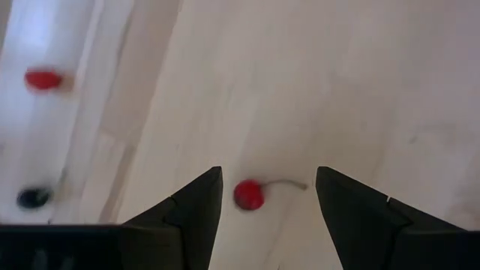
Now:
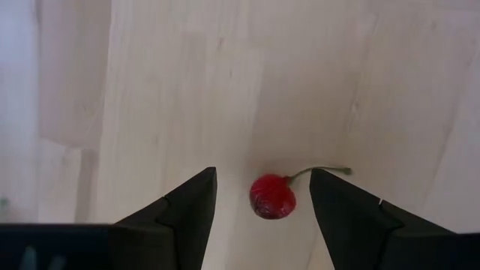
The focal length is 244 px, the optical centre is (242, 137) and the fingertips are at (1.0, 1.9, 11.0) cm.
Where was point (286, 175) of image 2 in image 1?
[262, 182]
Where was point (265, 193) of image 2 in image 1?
[244, 193]
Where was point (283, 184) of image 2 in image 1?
[258, 188]
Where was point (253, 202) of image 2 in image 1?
[236, 196]
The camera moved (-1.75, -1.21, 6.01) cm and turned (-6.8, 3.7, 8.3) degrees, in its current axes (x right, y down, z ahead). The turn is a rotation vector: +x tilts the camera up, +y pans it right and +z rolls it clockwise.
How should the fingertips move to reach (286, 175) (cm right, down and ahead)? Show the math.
Match in image 1: (262, 182)
Lens distortion: small
Corrected for the turn = (262, 182) rotated by (6.8, -3.7, -8.3) degrees = (250, 150)
Parallax in x = 250 - 286 = -36 px
Pixels from centre = 250 - 242 = 8 px
Depth = (focal length · move right - pixels from centre · move ahead) / parallax = (244 · (-1.75) - 8 · 6.01) / (-36) = (-427 - 48.08) / (-36) = -475.08 / (-36) = 13.2 cm
Right of the camera = (x - centre x) · depth / focal length = (286 - 242) · 13.2 / 244 = 2.4 cm
Down from the camera = (y - centre y) · depth / focal length = (175 - 137) · 13.2 / 244 = 2.1 cm
From the fingertips = (right, down, depth) - fingertips = (2.4, 2.1, 13.2) - (1.0, 1.9, 11.0) = (1.4, 0.2, 2.2) cm
If I closed now, would that point be between the fingertips? no
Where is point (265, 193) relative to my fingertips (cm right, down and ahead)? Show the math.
Match in image 1: (244, 193)
Lens distortion: small
Corrected for the turn = (244, 193) rotated by (6.8, -3.7, -8.3) degrees = (234, 164)
Parallax in x = 234 - 265 = -31 px
Pixels from centre = 234 - 242 = -8 px
Depth = (focal length · move right - pixels from centre · move ahead) / parallax = (244 · (-1.75) - (-8) · 6.01) / (-31) = (-427 - (-48.08)) / (-31) = -378.92 / (-31) = 12.2 cm
Right of the camera = (x - centre x) · depth / focal length = (265 - 242) · 12.2 / 244 = 1.1 cm
Down from the camera = (y - centre y) · depth / focal length = (193 - 137) · 12.2 / 244 = 2.8 cm
From the fingertips = (right, down, depth) - fingertips = (1.1, 2.8, 12.2) - (1.0, 1.9, 11.0) = (0.1, 0.9, 1.2) cm
If I closed now, would that point be between the fingertips? maybe
